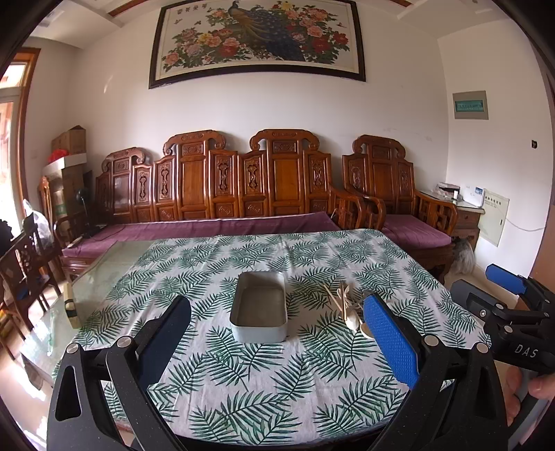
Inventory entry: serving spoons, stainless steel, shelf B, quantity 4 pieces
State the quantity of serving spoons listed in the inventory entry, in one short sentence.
The entry lists 4 pieces.
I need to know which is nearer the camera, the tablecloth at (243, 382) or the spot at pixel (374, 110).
tablecloth at (243, 382)
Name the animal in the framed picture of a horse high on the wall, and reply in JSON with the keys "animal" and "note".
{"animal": "bird", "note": "The framed picture shows a bird among flowers, not a horse."}
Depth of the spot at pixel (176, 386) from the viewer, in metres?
0.29
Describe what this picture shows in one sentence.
A gripper's black jaws reach over a table with a leaf-patterned cloth, a grey bin and some utensils, in a room with carved wooden seating and a large framed picture of a bird and flowers on the wall.
